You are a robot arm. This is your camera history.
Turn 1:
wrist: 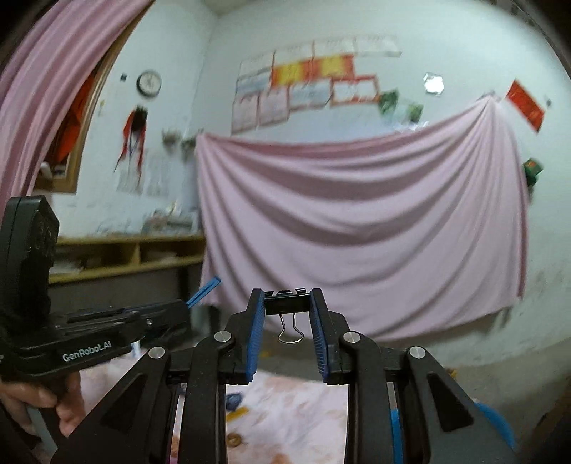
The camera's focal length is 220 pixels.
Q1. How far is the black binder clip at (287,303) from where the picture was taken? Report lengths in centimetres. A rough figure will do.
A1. approximately 12 centimeters

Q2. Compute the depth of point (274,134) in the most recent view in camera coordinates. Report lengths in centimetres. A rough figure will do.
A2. approximately 117 centimeters

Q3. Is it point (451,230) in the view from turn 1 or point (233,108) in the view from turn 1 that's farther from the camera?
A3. point (233,108) in the view from turn 1

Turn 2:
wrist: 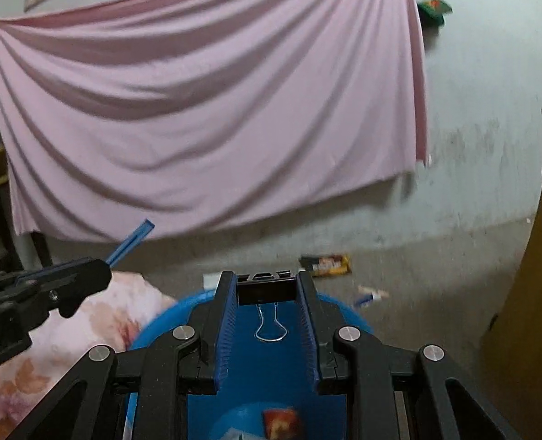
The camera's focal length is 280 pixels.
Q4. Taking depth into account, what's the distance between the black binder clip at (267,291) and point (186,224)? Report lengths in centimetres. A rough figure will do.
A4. approximately 94 centimeters

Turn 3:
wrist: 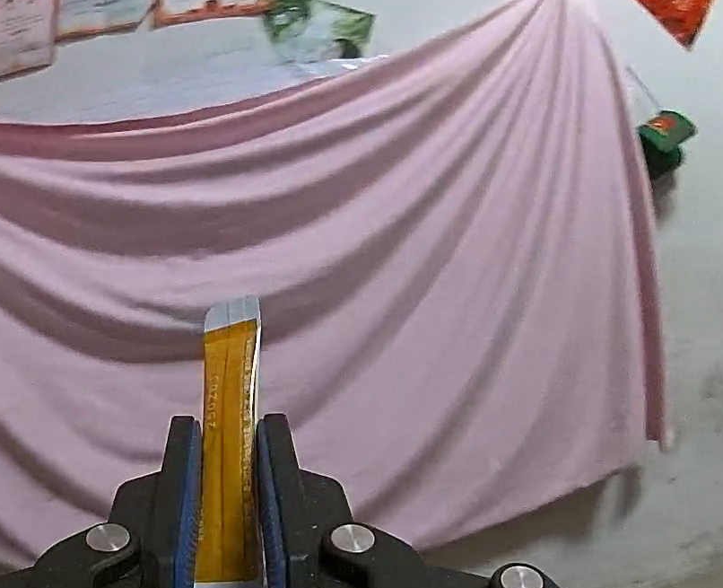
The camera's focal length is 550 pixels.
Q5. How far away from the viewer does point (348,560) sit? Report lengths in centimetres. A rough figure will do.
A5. approximately 8 centimeters

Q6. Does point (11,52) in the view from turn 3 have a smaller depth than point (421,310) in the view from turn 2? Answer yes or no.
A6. no

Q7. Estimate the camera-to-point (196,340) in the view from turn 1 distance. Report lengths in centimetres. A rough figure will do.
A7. approximately 128 centimeters

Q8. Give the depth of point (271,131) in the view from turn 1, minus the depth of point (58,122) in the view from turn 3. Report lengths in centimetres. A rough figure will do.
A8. 17 centimeters

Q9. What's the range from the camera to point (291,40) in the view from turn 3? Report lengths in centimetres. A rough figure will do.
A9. approximately 113 centimeters

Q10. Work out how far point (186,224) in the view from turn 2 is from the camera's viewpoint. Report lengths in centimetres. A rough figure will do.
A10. approximately 101 centimeters

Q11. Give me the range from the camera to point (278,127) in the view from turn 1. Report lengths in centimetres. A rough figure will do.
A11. approximately 116 centimeters

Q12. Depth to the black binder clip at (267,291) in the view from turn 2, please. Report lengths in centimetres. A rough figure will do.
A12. approximately 12 centimeters

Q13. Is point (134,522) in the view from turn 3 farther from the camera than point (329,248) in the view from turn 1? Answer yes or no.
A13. no

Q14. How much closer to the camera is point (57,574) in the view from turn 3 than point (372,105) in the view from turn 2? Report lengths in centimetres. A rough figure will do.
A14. 86 centimeters

